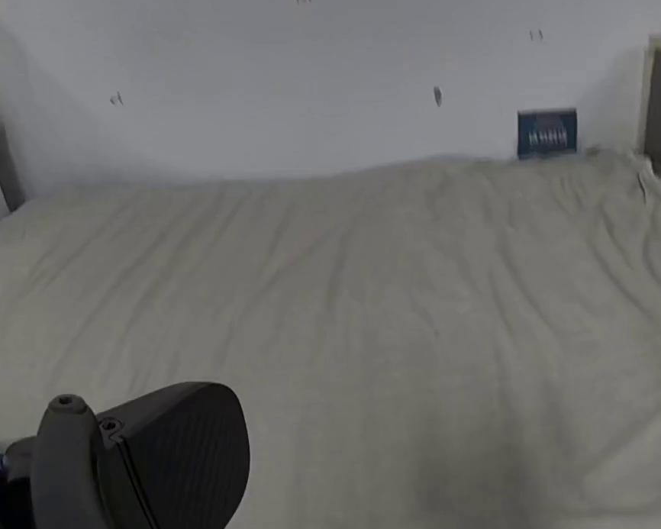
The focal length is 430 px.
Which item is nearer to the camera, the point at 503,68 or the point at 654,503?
the point at 654,503

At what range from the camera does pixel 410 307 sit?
25.96 inches

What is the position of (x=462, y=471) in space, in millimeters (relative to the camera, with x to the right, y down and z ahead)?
(123, 230, 434)

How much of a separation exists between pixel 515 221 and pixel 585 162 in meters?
0.370

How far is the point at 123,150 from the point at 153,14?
0.438 metres

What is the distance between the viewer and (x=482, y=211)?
84.8 cm

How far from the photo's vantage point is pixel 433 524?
0.395m

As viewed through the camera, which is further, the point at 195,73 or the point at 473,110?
the point at 195,73

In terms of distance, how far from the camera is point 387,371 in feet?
1.875

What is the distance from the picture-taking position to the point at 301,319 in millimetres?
685

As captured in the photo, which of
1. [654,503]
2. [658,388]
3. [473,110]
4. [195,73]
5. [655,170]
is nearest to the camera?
[654,503]

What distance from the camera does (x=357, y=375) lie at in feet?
1.896

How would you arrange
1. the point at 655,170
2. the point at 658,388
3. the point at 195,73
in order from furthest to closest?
the point at 195,73, the point at 655,170, the point at 658,388

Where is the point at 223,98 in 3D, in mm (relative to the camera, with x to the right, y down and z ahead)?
(-324, -440, 1165)

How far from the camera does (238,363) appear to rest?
63.0cm

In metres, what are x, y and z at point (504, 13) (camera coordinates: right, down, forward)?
(0.410, -0.635, 0.903)

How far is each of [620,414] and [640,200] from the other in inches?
21.33

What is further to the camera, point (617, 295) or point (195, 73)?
point (195, 73)

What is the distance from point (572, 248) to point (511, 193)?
252 mm

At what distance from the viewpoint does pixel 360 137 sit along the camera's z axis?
116.0 centimetres

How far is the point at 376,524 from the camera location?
16.18 inches

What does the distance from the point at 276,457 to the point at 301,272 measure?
0.362 m

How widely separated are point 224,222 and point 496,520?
82.9cm
